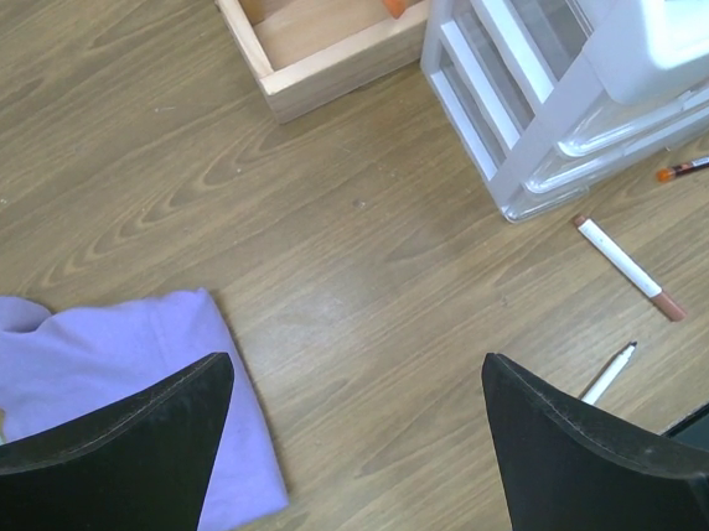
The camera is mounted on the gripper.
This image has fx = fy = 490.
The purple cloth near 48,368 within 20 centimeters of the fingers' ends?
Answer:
No
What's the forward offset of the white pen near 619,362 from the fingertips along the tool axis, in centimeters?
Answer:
14.0 centimeters
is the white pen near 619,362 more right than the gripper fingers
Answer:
Yes
